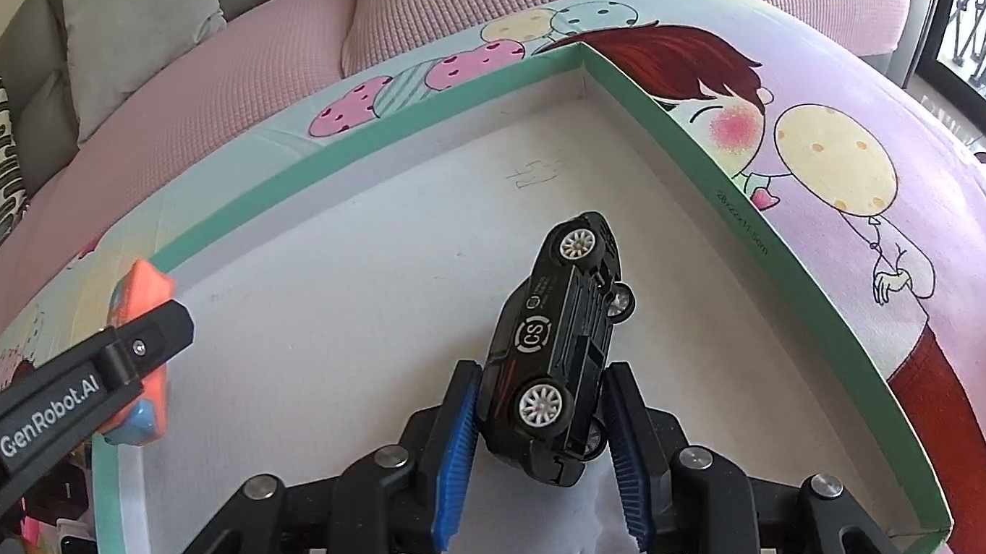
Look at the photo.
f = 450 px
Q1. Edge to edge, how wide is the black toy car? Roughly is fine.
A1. 1 inch

